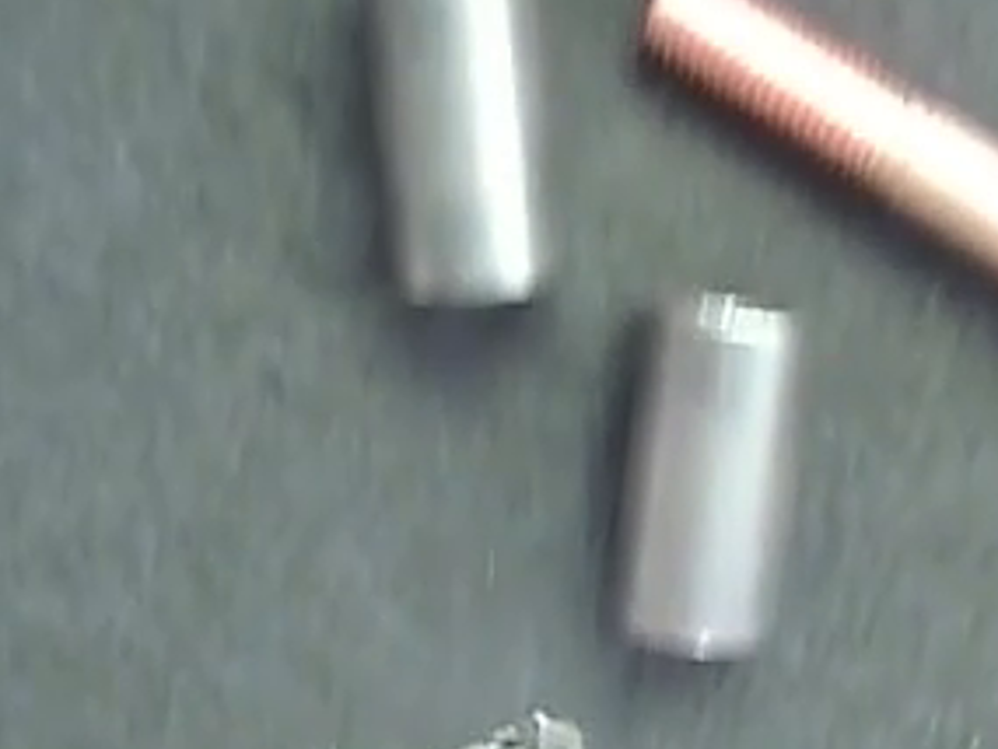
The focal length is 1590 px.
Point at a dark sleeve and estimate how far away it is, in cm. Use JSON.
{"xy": [709, 470], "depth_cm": 17.8}
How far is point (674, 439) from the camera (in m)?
0.178
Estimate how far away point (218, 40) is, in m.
0.168
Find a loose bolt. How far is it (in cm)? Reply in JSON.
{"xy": [989, 190], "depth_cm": 16.5}
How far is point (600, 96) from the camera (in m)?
0.171
